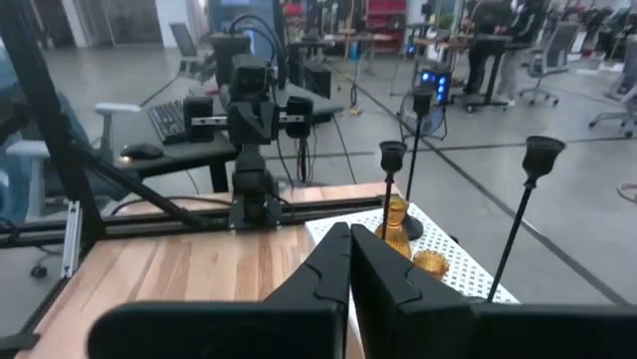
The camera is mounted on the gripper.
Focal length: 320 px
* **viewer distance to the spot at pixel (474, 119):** 439 centimeters.
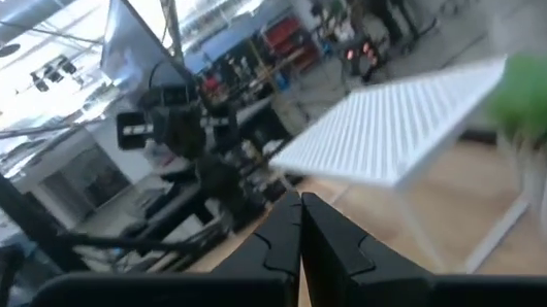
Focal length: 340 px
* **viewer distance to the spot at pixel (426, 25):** 498 centimeters.
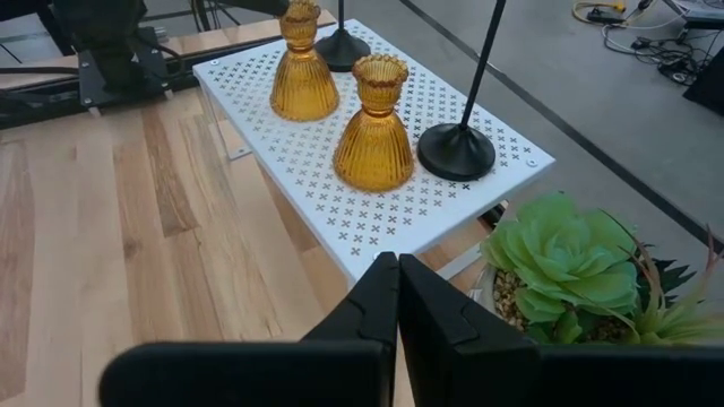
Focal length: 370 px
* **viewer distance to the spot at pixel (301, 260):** 41 centimeters.
